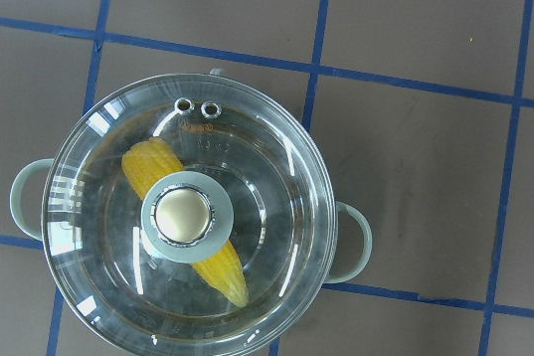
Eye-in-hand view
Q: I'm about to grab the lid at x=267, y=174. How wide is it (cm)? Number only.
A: 24.3
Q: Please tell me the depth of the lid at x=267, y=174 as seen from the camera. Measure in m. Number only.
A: 0.425
